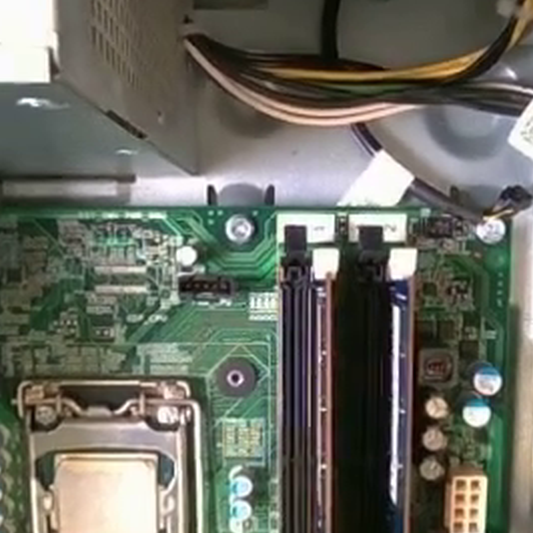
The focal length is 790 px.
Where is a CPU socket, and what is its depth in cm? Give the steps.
Position in the image: (115, 445)
Edges: (33, 490), (203, 490)
Apparent size = 203 - 33 = 170 px
Actual size ≈ 5.0 cm
Distance from the camera = focal length × actual size / apparent size = 790 × 5.0 / 170 = 23.2 cm
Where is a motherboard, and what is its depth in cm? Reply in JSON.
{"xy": [75, 429], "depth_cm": 22.9}
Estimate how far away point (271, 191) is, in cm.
23.5
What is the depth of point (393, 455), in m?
0.21
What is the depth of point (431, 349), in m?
0.23
